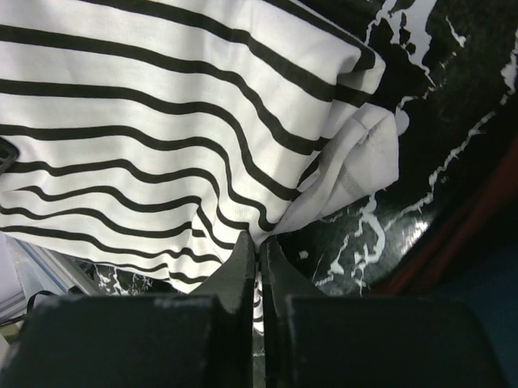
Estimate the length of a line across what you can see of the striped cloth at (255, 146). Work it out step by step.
True size ≈ 16.9 cm
Endpoints: (15, 146), (396, 146)
Size in the image = 396 - 15 = 381 px
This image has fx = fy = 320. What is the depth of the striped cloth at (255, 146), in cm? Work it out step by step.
Distance = focal length * true size / size in the image = 320 * 16.9 / 381 = 14.2 cm
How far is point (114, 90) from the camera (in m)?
0.14
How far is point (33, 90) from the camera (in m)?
0.14
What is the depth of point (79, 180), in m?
0.17
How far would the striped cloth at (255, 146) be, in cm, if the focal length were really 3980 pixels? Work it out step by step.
Distance = focal length * true size / size in the image = 3980 * 16.9 / 381 = 176.5 cm
